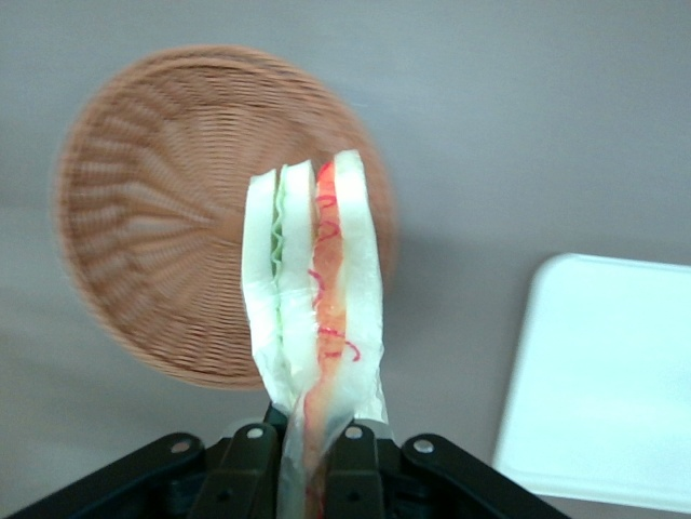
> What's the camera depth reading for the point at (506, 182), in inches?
15.2
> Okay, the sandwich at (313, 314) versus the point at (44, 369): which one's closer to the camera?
sandwich at (313, 314)
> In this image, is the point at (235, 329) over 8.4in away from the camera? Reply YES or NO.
YES.
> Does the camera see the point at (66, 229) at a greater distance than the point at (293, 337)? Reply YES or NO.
YES.
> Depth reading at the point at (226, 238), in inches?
15.7
